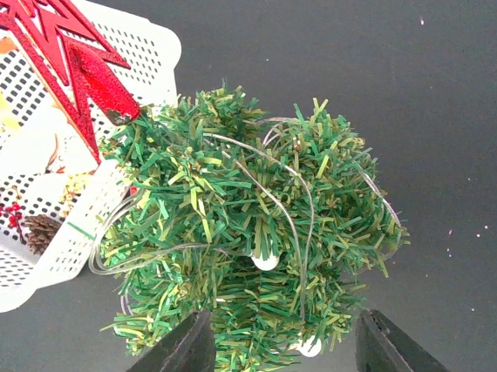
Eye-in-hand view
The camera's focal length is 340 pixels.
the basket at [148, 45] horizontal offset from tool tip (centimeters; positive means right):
-16.6
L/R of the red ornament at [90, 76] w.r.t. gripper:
left
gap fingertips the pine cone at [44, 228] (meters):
0.422
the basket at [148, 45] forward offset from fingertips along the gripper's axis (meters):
0.389
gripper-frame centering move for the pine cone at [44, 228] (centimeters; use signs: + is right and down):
[-28.8, 12.7]
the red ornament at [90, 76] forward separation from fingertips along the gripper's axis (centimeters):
4.2
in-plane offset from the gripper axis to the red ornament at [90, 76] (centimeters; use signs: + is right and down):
[-6.2, -6.3]
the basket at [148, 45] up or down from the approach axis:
up
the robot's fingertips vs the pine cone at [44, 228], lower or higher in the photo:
lower
